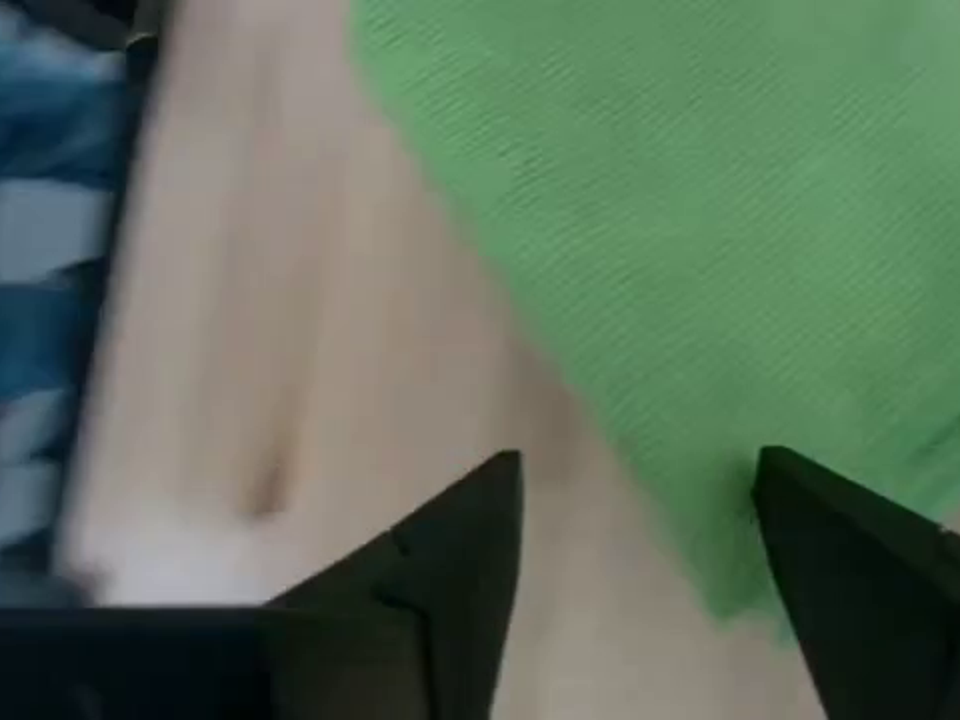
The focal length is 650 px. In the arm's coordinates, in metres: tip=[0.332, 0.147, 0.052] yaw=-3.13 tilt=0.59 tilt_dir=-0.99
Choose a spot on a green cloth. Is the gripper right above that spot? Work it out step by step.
Green cloth: pixel (821, 239)
Spot straight below the gripper: (700, 466)
Gap right in the picture: about 0.032 m
Gap up in the picture: about 0.055 m
Picture right, in the arm's axes = (cos(yaw), sin(yaw)) = (cos(-3.13), sin(-3.13)) = (-1.000, -0.012)
Picture up, in the arm's axes = (-sin(yaw), cos(yaw)) = (0.012, -1.000)
Move = gap right * picture right + gap up * picture up = 0.032 * (-1.000, -0.012) + 0.055 * (0.012, -1.000) = (-0.031, -0.055) m
Goal = tip + move = (0.332, 0.147) + (-0.031, -0.055) = (0.301, 0.092) m
Distance to move = sqrt((-0.031)^2 + (-0.055)^2) = 0.063 m
Lined up (within 0.02 m)? 0.063 >= 0.02, so no
